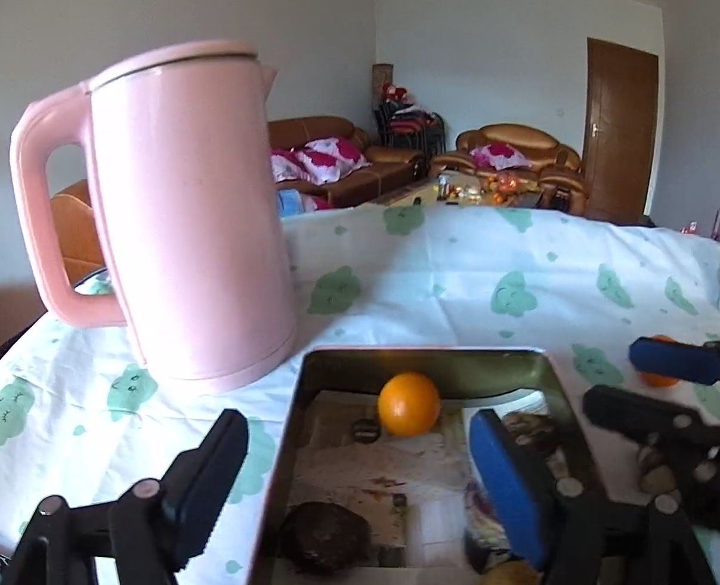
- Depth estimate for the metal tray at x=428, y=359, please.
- 21.1 centimetres
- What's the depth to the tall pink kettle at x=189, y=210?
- 19.2 centimetres
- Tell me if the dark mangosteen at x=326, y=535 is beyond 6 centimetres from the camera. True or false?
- true
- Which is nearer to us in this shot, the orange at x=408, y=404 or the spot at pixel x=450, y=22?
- the orange at x=408, y=404
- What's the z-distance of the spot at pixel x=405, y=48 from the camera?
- 381.5 centimetres
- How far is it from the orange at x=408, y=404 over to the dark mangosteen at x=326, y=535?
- 8.3 centimetres
